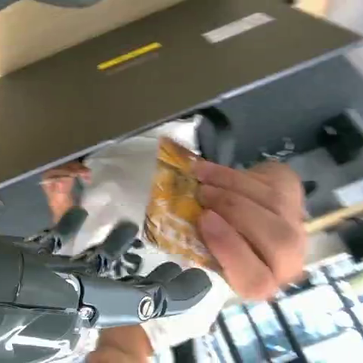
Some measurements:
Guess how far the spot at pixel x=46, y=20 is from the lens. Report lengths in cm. 39.8 cm
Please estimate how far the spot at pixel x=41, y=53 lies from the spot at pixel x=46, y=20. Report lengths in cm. 4.9 cm
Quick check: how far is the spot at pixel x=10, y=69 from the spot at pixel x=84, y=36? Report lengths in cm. 11.6 cm
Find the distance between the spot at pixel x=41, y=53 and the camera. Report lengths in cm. 43.1 cm
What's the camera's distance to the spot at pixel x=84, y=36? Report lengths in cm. 44.1 cm
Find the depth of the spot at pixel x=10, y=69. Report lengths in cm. 42.9 cm
